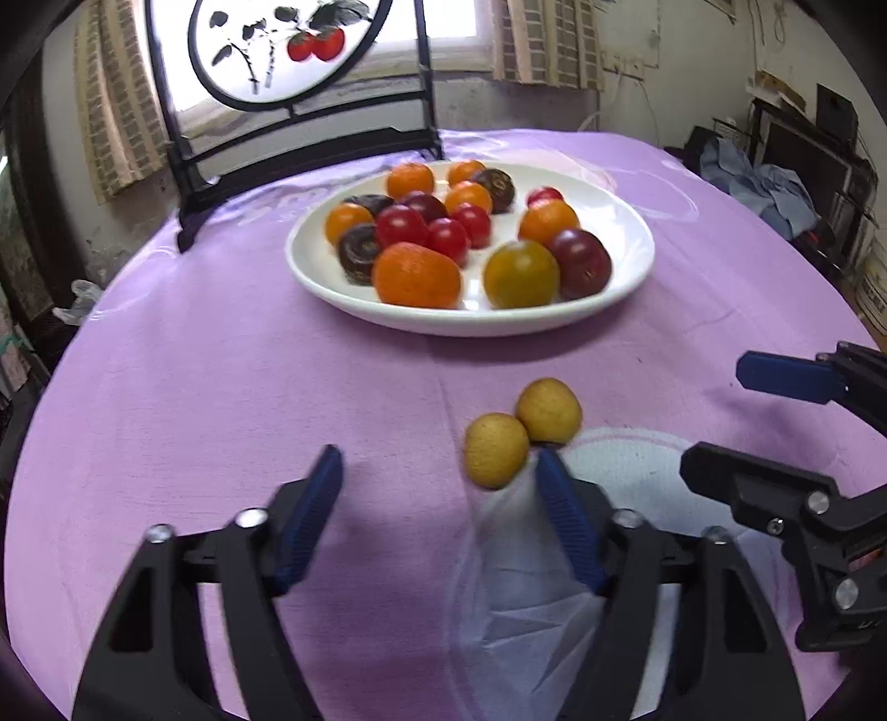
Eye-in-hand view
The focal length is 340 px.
Query: What's the grasp width for the yellow fruit located at <497, 444>?
Result: The physical width of the yellow fruit located at <497, 444> comes out to 2.4cm.
Query: What's the camera depth reading for the yellow fruit located at <497, 444>?
Result: The yellow fruit located at <497, 444> is at a depth of 11.7cm.
